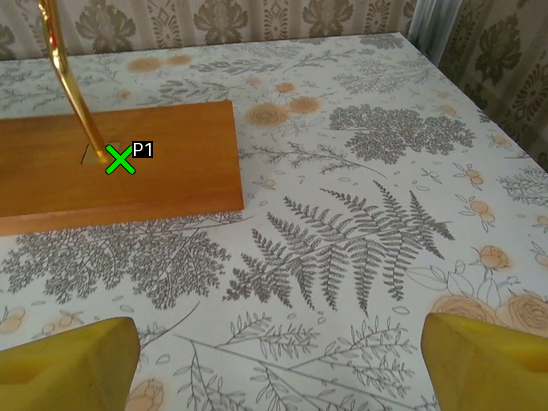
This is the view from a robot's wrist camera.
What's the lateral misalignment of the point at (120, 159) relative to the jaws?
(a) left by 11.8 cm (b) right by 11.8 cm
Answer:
a
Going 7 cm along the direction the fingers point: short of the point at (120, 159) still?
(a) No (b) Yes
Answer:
b
